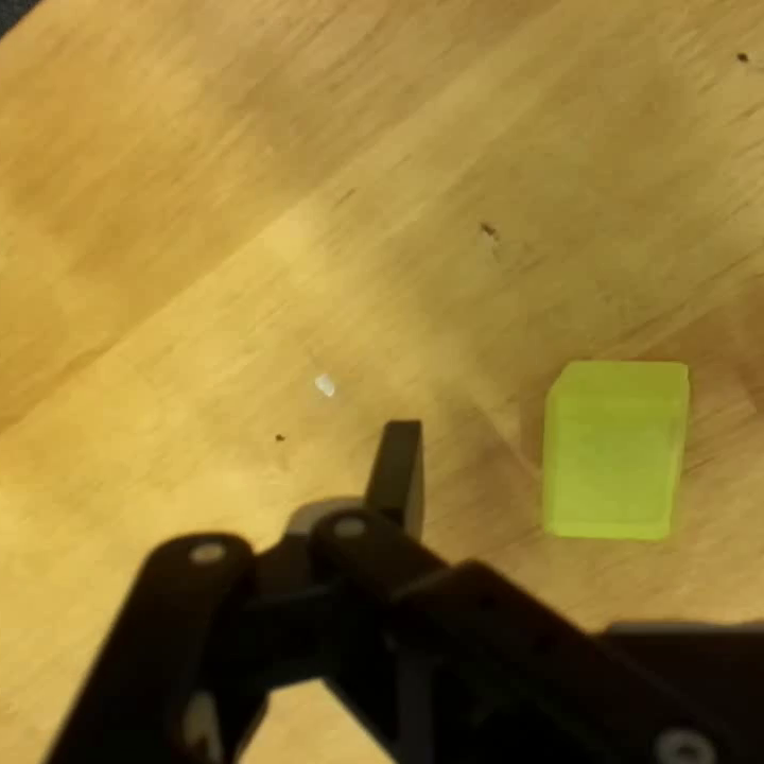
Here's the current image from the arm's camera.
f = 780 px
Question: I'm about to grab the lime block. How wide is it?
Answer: 2.9cm

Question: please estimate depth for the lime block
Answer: 16.3cm

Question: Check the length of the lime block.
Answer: 4.2cm

